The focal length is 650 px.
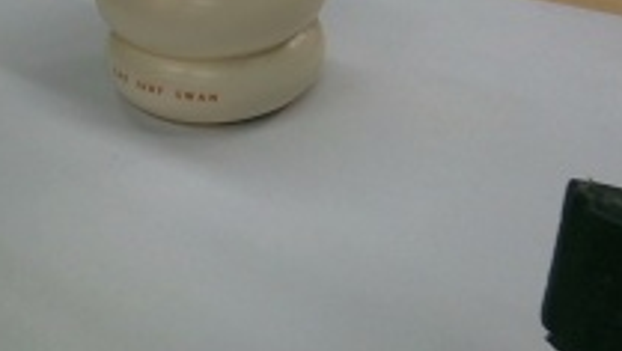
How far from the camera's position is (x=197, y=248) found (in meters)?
0.23

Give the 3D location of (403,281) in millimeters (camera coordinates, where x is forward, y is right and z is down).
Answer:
(221, 29, 34)

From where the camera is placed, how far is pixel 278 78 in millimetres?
278

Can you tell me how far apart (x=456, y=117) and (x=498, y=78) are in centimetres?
4.2

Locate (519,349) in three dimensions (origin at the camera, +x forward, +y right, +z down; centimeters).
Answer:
(20.4, 5.9, 5.1)

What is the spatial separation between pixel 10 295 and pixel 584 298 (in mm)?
175

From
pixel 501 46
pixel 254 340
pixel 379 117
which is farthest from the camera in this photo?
pixel 501 46

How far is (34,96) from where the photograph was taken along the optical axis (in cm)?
29.9

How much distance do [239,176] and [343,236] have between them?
0.164ft

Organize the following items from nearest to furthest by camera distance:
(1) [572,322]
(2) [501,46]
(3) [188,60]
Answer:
(1) [572,322]
(3) [188,60]
(2) [501,46]

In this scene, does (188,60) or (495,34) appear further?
(495,34)

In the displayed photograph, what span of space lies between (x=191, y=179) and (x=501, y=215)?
0.377 ft

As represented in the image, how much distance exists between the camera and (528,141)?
0.29 metres

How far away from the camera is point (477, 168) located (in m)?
0.27

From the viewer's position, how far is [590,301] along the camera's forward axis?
0.305 feet

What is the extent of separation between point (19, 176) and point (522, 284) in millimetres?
190

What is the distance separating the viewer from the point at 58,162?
26.0 centimetres

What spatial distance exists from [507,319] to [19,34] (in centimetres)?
29.2

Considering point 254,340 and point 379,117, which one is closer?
point 254,340

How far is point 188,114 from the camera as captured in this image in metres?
0.27

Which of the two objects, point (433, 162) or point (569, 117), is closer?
point (433, 162)

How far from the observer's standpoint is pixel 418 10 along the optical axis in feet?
1.26

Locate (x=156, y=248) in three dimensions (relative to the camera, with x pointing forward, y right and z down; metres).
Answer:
(0.225, -0.055, 0.026)
